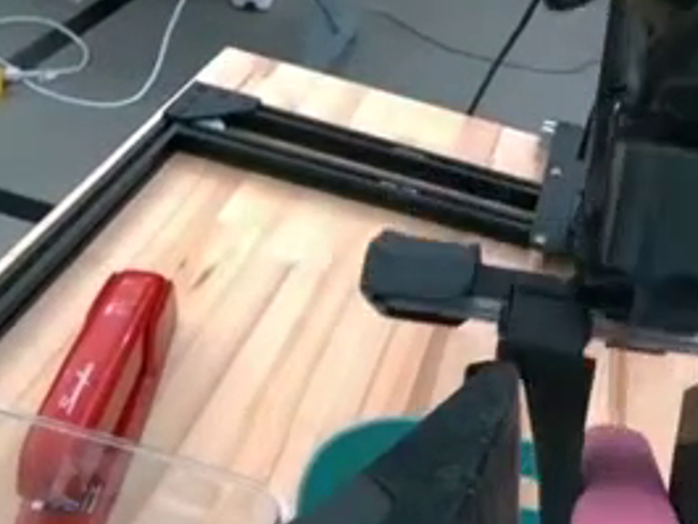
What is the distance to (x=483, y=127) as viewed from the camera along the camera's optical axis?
844mm

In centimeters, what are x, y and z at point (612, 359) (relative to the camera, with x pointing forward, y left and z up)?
(62.0, -19.8, -7.4)

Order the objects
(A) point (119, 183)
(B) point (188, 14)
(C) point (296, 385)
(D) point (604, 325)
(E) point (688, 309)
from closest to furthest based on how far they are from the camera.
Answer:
(E) point (688, 309)
(D) point (604, 325)
(C) point (296, 385)
(A) point (119, 183)
(B) point (188, 14)

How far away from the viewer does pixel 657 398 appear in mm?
596

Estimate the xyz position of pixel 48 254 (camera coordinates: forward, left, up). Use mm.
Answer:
(630, 194, 5)

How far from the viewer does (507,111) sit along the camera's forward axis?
2674mm

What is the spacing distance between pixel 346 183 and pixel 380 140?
0.068 meters

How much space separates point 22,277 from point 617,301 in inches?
18.02

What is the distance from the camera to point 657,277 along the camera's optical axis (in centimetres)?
21.2

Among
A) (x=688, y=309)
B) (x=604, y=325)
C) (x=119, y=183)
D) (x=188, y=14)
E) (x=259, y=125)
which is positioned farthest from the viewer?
(x=188, y=14)

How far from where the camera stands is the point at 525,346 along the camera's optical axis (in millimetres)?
255

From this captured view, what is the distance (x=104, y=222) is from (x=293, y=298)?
0.150 m

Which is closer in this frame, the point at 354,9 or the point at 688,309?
the point at 688,309

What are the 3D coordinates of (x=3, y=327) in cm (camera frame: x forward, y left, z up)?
(58.9, 20.6, -4.1)

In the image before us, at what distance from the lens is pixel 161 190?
0.717 metres

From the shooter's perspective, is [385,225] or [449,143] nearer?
[385,225]

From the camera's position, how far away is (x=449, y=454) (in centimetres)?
7.8

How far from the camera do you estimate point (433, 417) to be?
3.52 inches

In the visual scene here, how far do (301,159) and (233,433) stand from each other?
0.921ft

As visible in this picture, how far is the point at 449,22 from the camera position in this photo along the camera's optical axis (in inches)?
123.57

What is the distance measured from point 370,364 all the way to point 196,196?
8.50 inches

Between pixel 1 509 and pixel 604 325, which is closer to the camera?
pixel 604 325

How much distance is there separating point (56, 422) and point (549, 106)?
2.480 metres
